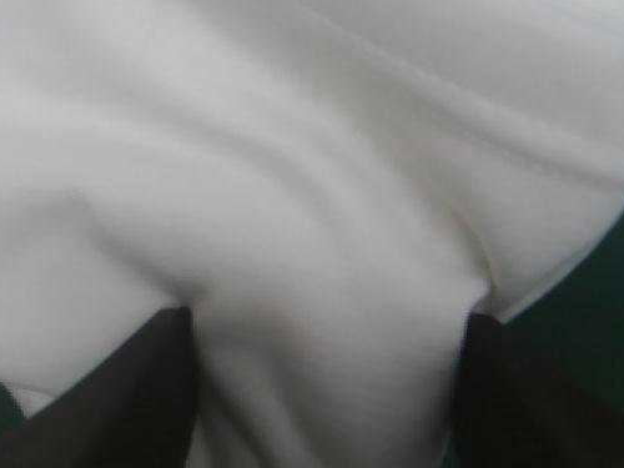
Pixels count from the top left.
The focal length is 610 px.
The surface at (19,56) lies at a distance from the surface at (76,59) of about 1 centimetre.
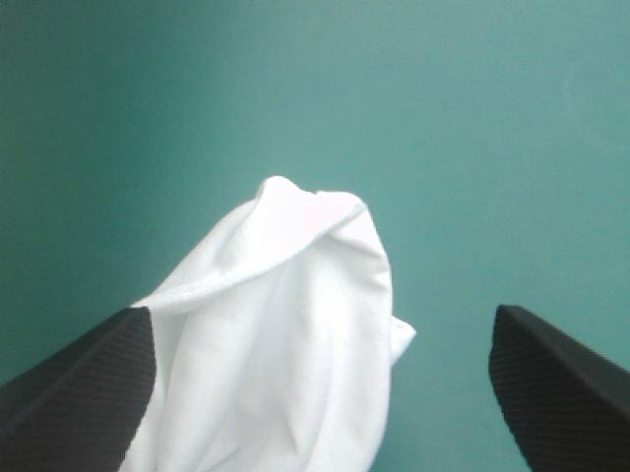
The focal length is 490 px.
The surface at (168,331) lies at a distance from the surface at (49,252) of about 7 centimetres.
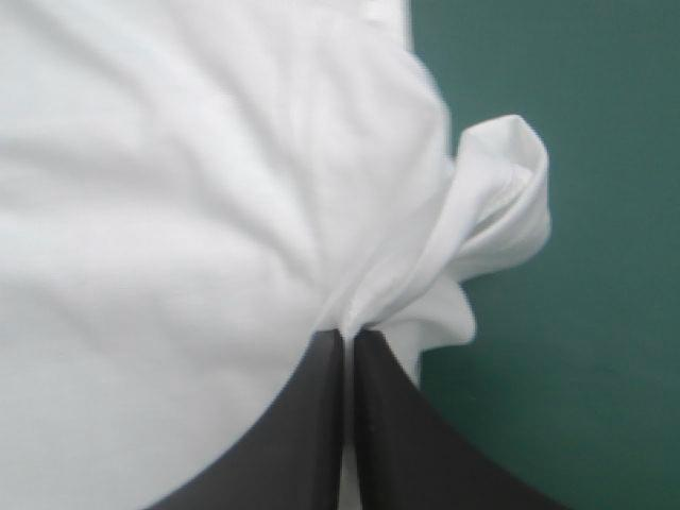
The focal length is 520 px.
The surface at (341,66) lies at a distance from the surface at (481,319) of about 12 centimetres.
